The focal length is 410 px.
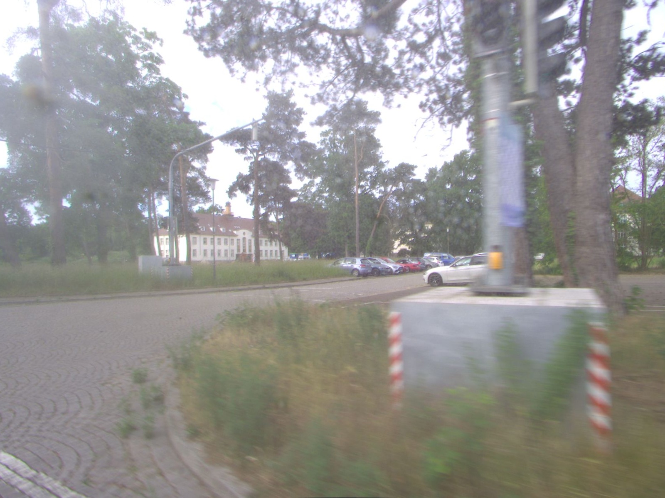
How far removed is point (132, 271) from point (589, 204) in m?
19.6

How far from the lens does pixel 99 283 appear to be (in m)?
18.9

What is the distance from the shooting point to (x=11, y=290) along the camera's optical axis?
17.4 m

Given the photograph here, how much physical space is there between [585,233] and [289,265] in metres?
20.6

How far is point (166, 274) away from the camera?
19859 millimetres

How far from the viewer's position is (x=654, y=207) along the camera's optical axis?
26299 mm

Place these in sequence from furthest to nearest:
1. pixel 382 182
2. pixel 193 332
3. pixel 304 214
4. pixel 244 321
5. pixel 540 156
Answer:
pixel 382 182 > pixel 304 214 > pixel 193 332 > pixel 244 321 > pixel 540 156

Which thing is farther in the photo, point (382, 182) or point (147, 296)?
point (382, 182)

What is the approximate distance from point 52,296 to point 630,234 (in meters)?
28.5

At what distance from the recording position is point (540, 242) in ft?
19.8

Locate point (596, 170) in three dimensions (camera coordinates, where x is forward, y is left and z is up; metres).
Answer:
(6.39, -4.19, 1.20)

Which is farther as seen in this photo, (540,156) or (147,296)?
(147,296)

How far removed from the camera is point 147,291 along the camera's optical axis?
60.8 ft

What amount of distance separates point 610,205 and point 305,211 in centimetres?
2686

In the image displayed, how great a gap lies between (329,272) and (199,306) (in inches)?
647

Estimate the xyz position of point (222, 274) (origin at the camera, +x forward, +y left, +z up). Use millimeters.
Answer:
(22411, 5971, -1359)

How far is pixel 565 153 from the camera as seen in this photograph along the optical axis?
21.8ft

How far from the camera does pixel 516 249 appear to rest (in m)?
3.29

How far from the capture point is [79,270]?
62.1ft

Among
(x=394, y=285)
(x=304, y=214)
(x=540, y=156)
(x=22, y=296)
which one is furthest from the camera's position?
(x=304, y=214)

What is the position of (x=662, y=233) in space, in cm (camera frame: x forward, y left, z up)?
(2536, -2094, 97)

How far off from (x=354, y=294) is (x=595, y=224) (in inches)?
450

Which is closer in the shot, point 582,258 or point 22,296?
point 582,258
